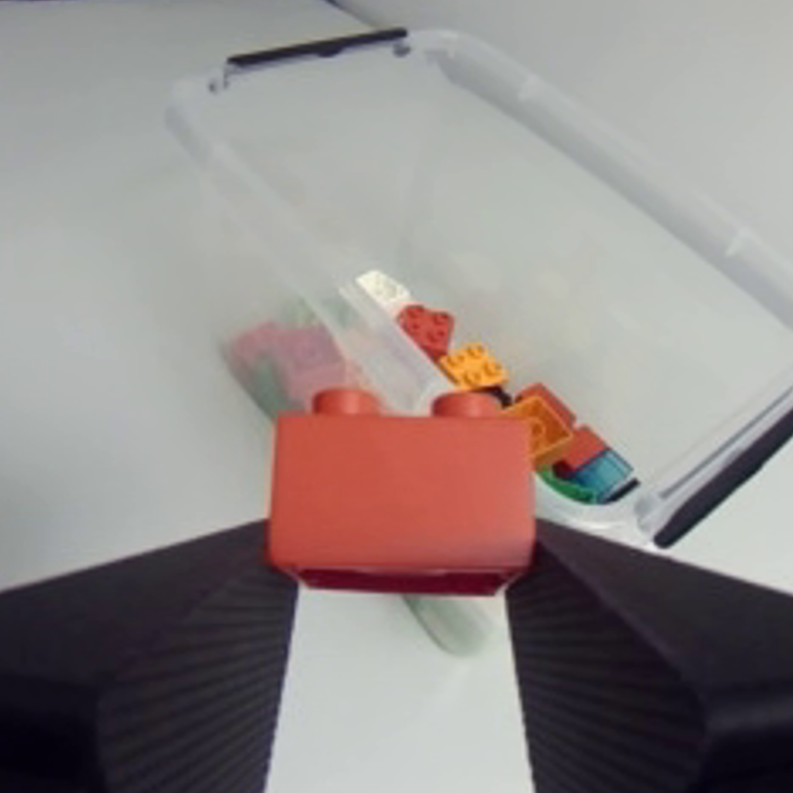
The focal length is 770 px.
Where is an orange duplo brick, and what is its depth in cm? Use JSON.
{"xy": [398, 510], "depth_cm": 8.8}
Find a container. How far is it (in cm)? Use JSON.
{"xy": [421, 184], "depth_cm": 47.5}
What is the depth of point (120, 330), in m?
0.462
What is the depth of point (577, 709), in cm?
7.1
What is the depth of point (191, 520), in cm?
37.7
